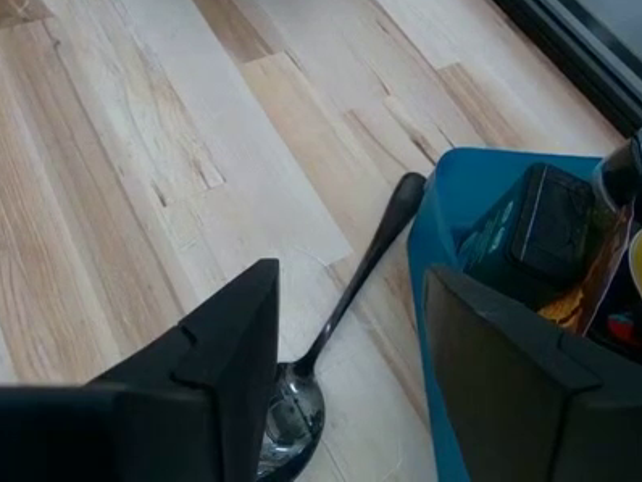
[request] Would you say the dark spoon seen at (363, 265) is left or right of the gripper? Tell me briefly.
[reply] Right, judging by the image.
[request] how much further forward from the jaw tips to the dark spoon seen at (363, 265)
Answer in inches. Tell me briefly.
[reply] Still 6 inches.
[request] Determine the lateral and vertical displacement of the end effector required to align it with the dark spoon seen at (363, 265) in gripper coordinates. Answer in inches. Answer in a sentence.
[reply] Move the gripper 1 inch to the right and 3 inches down.
